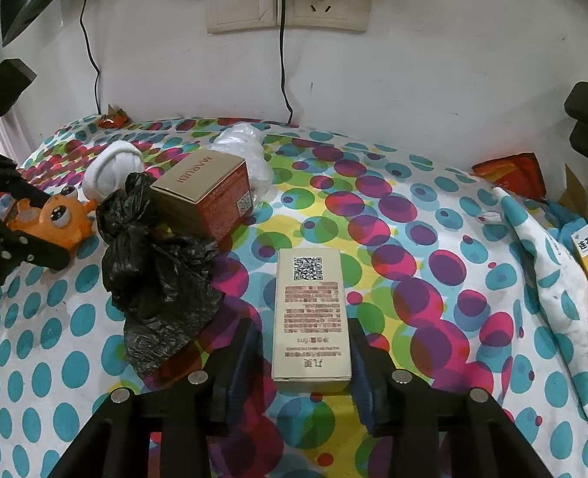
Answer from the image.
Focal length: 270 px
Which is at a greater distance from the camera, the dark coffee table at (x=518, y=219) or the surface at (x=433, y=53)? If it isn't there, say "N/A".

N/A

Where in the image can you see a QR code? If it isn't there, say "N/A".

(x=307, y=269)

